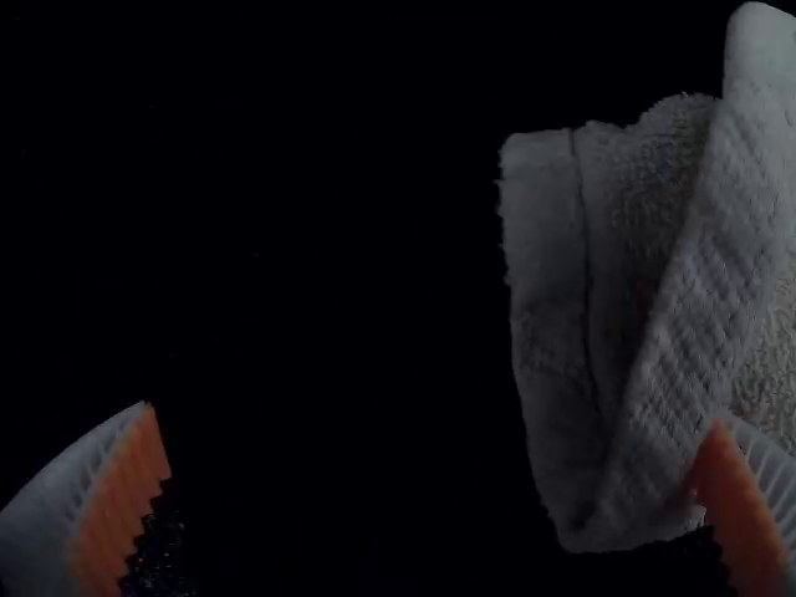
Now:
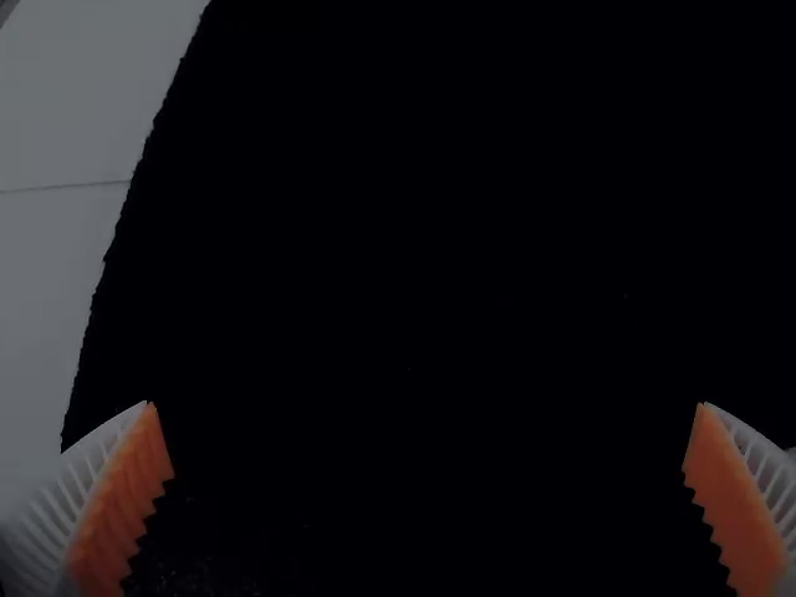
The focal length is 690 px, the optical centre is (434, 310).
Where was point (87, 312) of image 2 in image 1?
out of view
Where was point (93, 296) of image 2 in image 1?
out of view
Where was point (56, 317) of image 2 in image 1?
out of view
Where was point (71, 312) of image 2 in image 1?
out of view
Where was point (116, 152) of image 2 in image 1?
out of view
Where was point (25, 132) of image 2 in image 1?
out of view
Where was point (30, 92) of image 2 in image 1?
out of view
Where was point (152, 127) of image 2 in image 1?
out of view
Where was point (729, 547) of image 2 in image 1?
on the gripper
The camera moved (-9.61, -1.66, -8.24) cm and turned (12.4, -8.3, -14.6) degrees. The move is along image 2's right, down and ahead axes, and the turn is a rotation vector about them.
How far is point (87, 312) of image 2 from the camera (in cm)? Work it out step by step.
Match in image 1: out of view, so can't triangulate
Depth by eye ≈ 25.0 cm
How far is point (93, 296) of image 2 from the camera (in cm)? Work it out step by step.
Match in image 1: out of view, so can't triangulate
Depth by eye ≈ 25.1 cm
